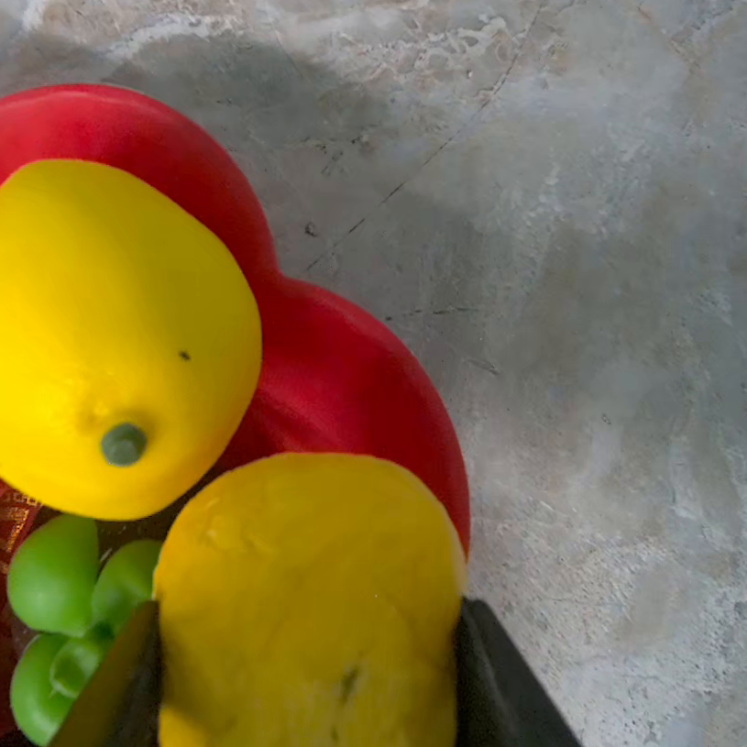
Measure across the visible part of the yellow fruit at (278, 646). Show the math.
True size ≈ 3.9 cm
Edge pixels: (163, 646), (452, 646)
Size in the image = 452 − 163 = 289 px
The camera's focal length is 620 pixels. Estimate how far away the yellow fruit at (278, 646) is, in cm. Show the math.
Distance = focal length × true size ÷ size in the image = 620 × 3.9 ÷ 289 = 8.4 cm
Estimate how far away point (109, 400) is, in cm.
9.6
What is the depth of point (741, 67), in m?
0.202
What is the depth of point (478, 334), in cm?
19.1
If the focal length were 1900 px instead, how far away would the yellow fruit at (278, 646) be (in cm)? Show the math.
Distance = focal length × true size ÷ size in the image = 1900 × 3.9 ÷ 289 = 25.6 cm
